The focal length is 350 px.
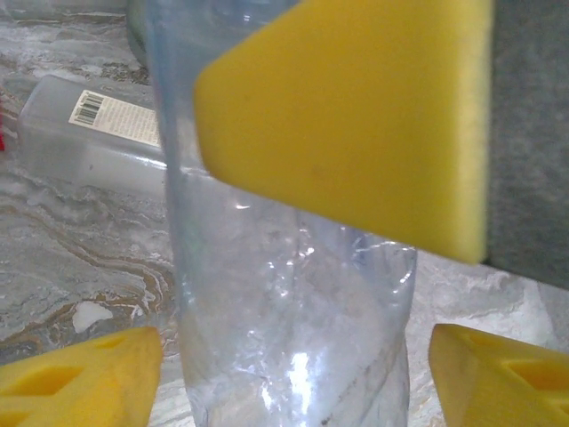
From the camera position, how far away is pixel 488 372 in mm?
66

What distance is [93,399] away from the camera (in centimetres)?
6.4

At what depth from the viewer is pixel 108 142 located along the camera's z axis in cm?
22.5

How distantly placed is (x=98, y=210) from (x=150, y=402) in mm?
201

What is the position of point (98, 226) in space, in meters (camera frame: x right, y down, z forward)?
(-0.136, 0.009, 0.247)

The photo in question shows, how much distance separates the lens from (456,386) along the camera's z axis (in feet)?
0.260

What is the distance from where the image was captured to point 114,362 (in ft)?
0.235

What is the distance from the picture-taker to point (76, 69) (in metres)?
0.315

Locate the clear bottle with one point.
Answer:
(293,294)

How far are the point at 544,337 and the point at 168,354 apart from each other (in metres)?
0.407

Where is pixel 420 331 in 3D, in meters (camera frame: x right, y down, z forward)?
(0.121, 0.108, 0.319)

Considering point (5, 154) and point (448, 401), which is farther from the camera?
point (5, 154)

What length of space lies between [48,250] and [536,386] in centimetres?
25.8

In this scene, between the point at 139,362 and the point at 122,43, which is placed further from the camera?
the point at 122,43

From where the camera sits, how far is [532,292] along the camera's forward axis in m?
0.430

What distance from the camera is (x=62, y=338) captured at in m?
0.202

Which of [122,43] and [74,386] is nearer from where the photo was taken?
[74,386]

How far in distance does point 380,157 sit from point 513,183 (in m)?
0.013
